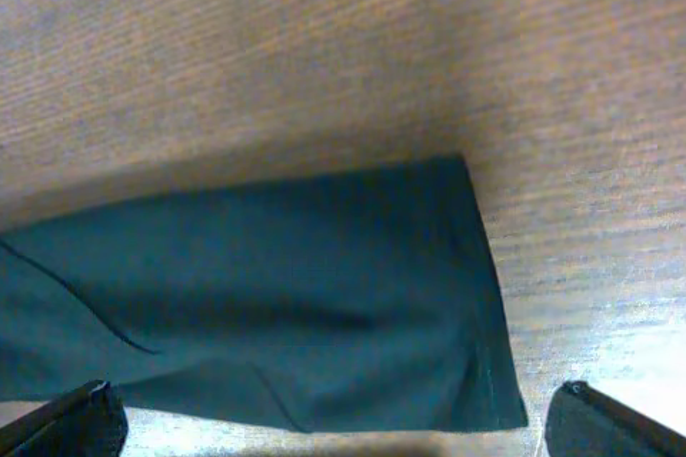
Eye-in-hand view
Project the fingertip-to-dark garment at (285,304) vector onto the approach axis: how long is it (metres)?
Counting only the direction the gripper points, the dark garment is ahead of the jaw tips by 0.066 meters.
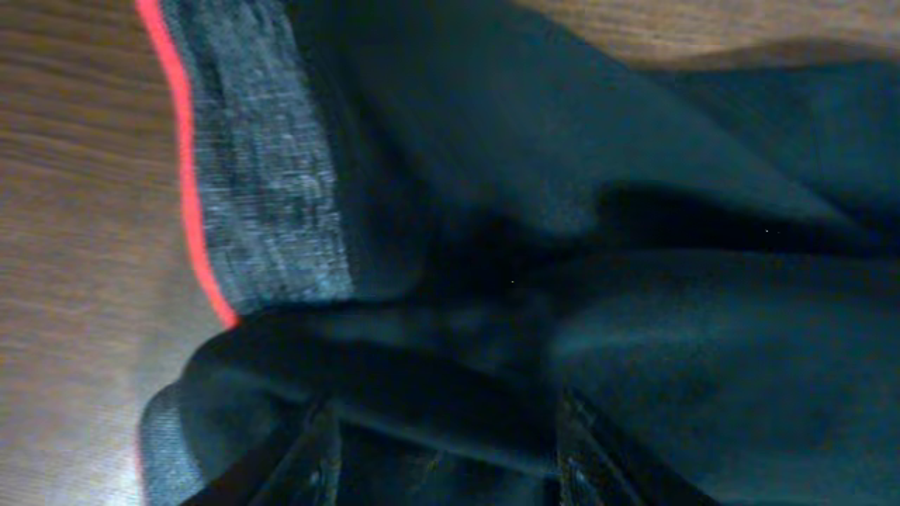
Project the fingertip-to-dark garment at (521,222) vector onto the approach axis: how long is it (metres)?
Counting only the direction the gripper points, the dark garment is ahead of the jaw tips by 0.048 meters.
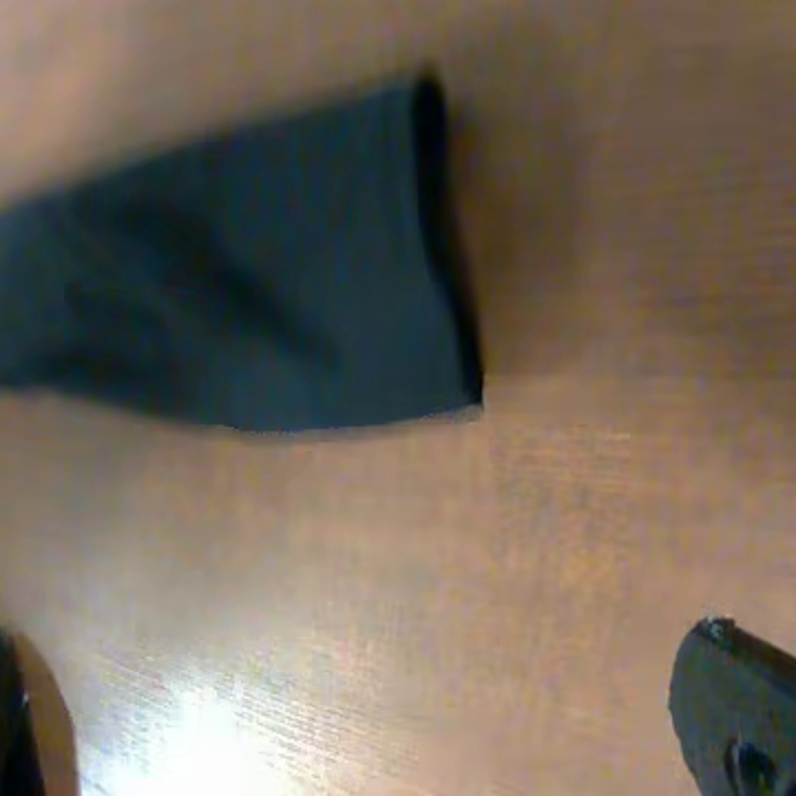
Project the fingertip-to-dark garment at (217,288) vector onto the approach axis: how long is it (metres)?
Counting only the direction the gripper points, the dark garment at (217,288) is ahead of the jaw tips by 0.146 meters.
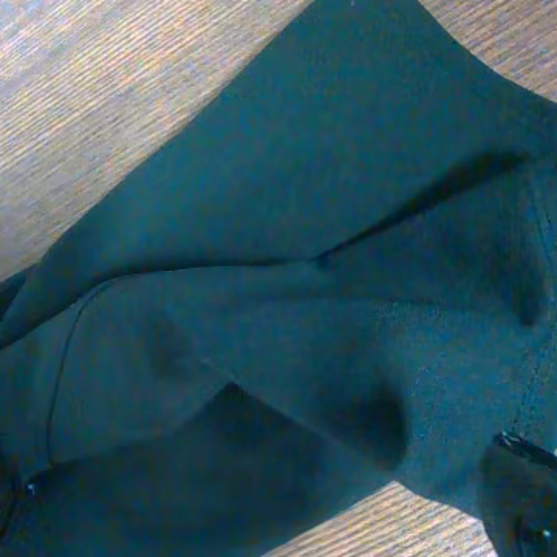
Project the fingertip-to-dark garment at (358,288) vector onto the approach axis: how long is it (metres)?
Counting only the direction the gripper points, the dark garment is ahead of the jaw tips by 0.077 meters.
